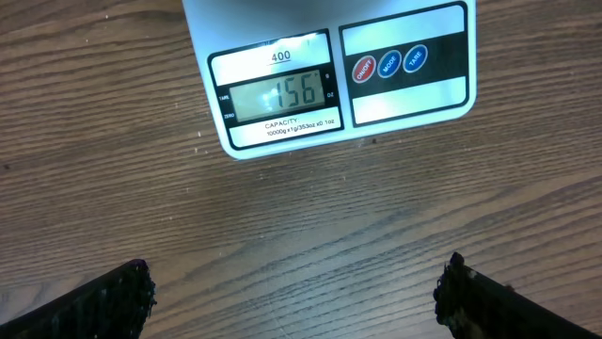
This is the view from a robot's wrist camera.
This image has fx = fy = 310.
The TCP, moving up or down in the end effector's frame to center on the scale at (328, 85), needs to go 0.039 metres up.
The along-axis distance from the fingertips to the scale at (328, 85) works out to 0.105 metres.
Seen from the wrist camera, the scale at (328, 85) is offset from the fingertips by 0.015 metres right.
